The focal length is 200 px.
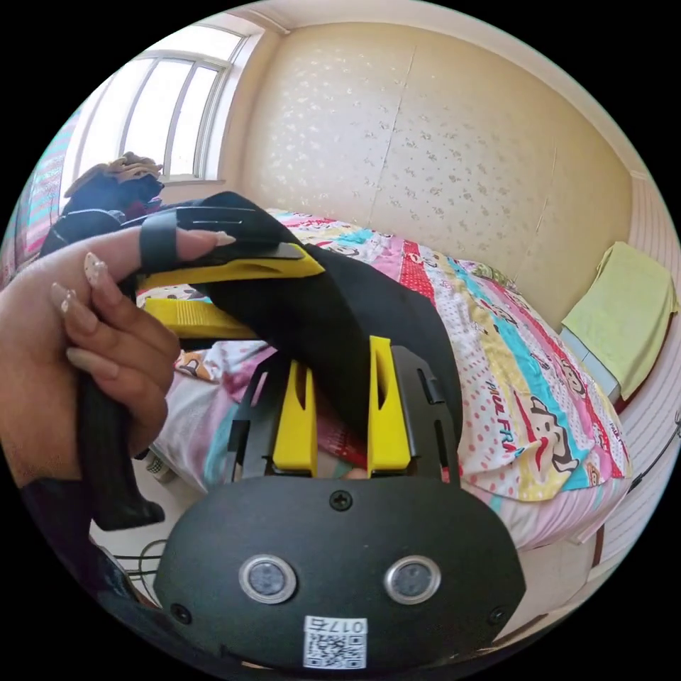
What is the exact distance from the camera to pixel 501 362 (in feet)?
1.231

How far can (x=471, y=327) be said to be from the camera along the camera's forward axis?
469mm

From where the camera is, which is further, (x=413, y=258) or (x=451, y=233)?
(x=451, y=233)

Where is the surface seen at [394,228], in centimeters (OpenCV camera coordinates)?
(47.4, -104.4, 155.0)

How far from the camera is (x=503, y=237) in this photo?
122.4 cm

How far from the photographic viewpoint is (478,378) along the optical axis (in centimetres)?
29.7

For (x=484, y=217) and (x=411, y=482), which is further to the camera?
(x=484, y=217)

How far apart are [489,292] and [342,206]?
142.8cm

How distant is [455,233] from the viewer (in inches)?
54.71

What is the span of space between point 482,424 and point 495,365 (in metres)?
0.218

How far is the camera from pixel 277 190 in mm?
1591

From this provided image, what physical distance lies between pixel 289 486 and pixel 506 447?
0.285 metres

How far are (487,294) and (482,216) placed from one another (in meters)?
0.952

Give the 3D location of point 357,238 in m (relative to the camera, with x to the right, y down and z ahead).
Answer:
(0.105, -0.661, 1.114)

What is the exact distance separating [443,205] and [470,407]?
179.2cm

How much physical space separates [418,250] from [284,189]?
1445 millimetres

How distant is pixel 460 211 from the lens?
1.263 metres

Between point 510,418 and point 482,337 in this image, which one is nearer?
point 510,418

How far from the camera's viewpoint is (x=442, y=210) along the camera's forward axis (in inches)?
51.86

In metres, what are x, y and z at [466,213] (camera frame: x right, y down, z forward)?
(1.064, -1.120, 1.255)

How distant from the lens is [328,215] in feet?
5.373

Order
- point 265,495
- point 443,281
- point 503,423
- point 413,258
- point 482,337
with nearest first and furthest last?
point 265,495 < point 503,423 < point 482,337 < point 443,281 < point 413,258

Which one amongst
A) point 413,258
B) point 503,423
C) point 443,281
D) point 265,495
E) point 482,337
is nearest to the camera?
point 265,495
